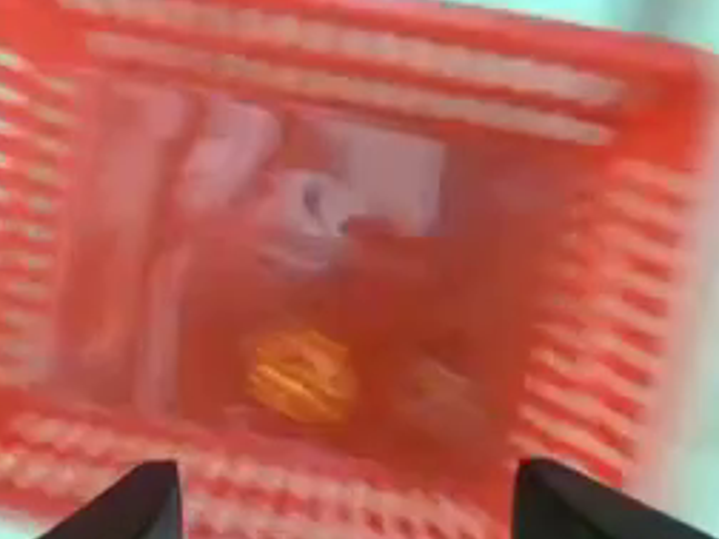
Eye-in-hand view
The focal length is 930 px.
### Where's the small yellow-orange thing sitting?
It's inside the red basket.

### How wide should I open the fingers to get around the orange trinket located at column 301, row 375 in cm?
To fit around the orange trinket located at column 301, row 375, the fingers should spread 2.7 cm.

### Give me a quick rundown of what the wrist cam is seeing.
The view is heavily blurred and looks down into a container with slotted sides, with two dark gripper tips at the bottom edge. Several small items lie inside, mostly pale or whitish ones toward the upper left plus a yellow-orange one lower down. They're too blurry to identify with confidence.

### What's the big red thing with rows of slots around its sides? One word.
Basket

